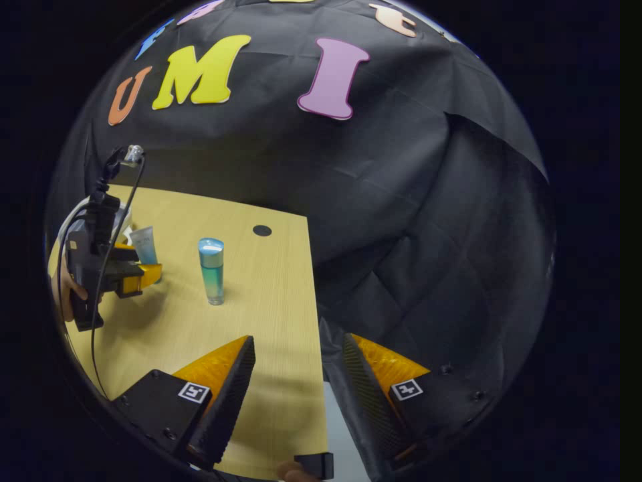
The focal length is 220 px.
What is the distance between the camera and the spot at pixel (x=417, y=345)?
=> About 816 mm
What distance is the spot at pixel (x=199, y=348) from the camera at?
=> About 290 mm
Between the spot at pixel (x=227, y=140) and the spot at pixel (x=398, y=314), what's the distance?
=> About 1061 mm
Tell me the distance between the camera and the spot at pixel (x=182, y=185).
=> About 663 mm
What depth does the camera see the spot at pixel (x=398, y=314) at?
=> About 946 mm
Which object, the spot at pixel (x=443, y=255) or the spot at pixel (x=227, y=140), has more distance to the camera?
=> The spot at pixel (x=443, y=255)
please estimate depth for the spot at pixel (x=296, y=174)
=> About 699 mm
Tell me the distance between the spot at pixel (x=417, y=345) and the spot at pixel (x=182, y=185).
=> About 1216 mm
